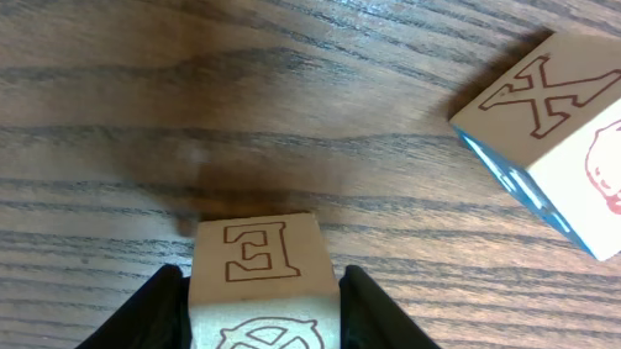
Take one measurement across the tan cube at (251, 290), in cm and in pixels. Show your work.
Actual size ≈ 3.0 cm
Edge pixels: (190, 290), (337, 290)
Apparent size = 337 − 190 = 147 px
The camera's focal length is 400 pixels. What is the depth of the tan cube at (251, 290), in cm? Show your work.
Distance = focal length × actual size ÷ apparent size = 400 × 3.0 ÷ 147 = 8.2 cm
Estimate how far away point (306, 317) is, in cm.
7.9
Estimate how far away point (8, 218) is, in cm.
10.3
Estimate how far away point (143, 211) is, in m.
0.104
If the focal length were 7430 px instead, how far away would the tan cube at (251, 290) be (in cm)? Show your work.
Distance = focal length × actual size ÷ apparent size = 7430 × 3.0 ÷ 147 = 151.6 cm
